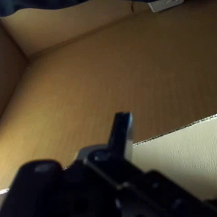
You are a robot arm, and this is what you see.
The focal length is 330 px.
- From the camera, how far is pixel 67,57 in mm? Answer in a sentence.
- The distance from the camera to pixel 67,57 is 432 mm.
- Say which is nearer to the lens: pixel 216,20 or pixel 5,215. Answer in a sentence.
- Of pixel 216,20 and pixel 5,215, the shallower in depth is pixel 5,215.
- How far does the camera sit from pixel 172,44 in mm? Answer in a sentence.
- Relative to the camera, pixel 172,44 sits at a depth of 323 mm.
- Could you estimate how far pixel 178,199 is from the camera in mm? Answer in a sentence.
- The range from the camera to pixel 178,199 is 87 mm.
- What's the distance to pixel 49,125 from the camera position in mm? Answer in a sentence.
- The photo places pixel 49,125 at a depth of 320 mm.
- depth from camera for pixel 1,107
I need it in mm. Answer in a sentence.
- Looking through the camera, pixel 1,107 is about 407 mm away.
